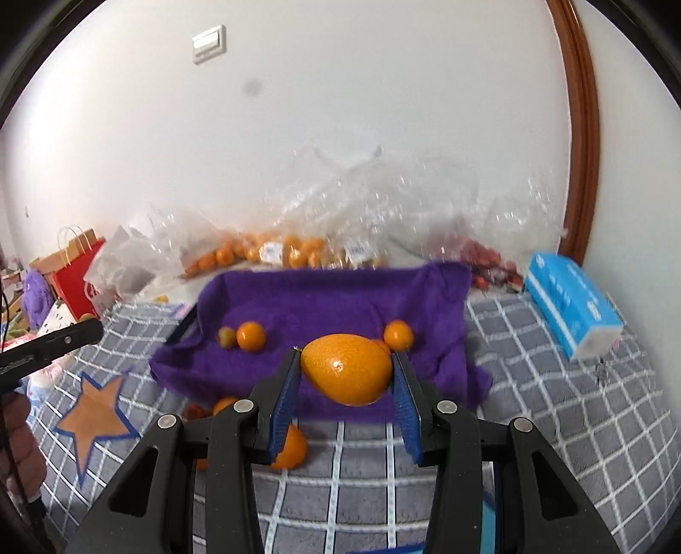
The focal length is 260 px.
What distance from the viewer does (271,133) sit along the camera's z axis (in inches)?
17.38

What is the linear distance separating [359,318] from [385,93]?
0.405m

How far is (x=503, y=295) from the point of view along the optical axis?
32.9 centimetres

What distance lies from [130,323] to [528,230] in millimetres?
734

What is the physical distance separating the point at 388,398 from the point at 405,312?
14.0 cm

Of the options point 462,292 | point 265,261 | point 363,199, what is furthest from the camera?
point 265,261

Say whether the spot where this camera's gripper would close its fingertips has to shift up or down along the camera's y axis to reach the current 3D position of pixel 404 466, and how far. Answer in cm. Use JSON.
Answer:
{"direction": "down", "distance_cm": 10.2}

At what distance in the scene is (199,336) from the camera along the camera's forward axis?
301 mm

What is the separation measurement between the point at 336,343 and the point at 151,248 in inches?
17.48

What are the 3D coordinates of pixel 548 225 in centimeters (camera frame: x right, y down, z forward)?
(35.8, -11.5, 35.0)

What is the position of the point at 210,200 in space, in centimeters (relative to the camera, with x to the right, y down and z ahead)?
(-31.3, -21.0, 52.9)

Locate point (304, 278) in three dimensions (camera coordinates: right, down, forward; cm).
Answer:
(-5.9, -1.9, 38.0)

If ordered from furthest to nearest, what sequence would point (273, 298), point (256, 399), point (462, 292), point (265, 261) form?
point (265, 261) → point (273, 298) → point (462, 292) → point (256, 399)

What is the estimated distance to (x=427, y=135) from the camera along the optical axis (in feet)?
1.357

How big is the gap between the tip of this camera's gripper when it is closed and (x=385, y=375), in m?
0.029

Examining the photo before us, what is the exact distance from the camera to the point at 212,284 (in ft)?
1.209

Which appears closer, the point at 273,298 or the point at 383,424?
the point at 383,424

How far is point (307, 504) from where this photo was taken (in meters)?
0.147

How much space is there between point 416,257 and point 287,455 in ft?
1.105

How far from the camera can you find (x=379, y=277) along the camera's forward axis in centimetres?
36.3

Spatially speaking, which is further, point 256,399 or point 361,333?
point 361,333

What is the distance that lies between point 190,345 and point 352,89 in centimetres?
49.9

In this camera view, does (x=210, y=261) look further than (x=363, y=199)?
Yes

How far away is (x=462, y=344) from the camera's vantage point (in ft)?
0.755

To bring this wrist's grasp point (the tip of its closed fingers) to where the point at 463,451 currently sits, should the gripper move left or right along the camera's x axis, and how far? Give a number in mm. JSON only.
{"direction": "right", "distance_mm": 31}

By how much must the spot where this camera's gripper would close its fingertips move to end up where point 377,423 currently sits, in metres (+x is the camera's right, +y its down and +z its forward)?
(0.027, 0.079, 0.078)

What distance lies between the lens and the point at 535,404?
0.602ft
